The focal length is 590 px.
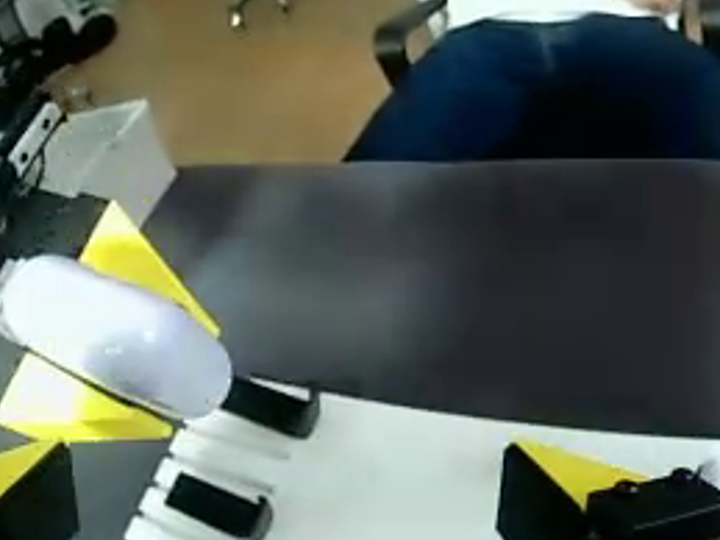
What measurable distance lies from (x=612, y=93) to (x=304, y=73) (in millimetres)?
1611

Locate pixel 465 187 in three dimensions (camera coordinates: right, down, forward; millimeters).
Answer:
(69, -53, 378)

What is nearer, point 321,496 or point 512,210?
point 321,496

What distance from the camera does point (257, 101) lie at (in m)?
2.155

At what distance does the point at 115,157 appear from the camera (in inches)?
18.32

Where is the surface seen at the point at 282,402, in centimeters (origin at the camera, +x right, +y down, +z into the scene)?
(-3.9, 6.7, 29.3)

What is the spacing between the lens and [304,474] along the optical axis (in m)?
0.283

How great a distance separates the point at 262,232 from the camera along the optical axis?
0.430m

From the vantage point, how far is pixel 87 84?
10.428 feet

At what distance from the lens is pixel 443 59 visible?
86.7 cm

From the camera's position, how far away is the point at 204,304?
1.320 feet

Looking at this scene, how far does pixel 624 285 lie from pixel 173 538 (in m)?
0.273

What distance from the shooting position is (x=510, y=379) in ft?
0.924

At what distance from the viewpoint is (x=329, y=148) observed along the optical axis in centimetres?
178.4

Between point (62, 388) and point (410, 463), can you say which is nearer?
point (62, 388)

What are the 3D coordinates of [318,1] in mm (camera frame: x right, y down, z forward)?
(-179, -1260, 2565)

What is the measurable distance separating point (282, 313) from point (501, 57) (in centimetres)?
64.2

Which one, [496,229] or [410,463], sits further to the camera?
[496,229]

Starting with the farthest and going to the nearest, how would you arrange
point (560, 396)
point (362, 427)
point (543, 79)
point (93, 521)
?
point (543, 79) > point (93, 521) > point (362, 427) > point (560, 396)

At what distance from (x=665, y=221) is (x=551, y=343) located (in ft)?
0.326

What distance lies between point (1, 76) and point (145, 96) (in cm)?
114.9

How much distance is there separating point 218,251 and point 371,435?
211 mm

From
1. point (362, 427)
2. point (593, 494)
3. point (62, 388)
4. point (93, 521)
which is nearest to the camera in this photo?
point (593, 494)
